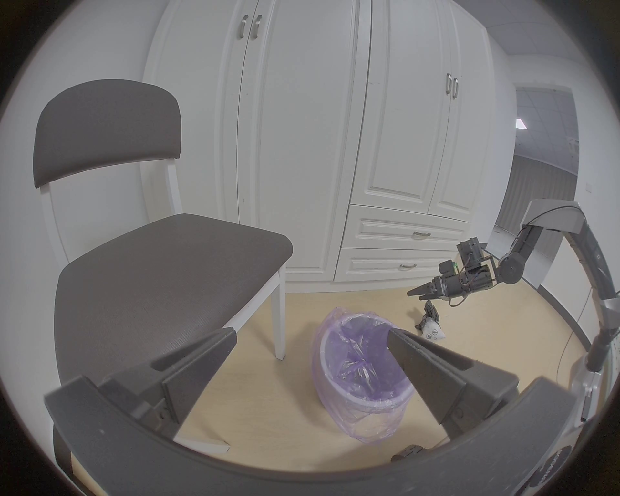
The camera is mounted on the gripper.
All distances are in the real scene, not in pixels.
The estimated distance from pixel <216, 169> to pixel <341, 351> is 65 cm.
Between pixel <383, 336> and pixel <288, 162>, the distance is 58 cm.
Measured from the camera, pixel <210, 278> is 18 cm away.
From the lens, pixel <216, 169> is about 48 cm away.
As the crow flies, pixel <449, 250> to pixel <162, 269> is 118 cm.
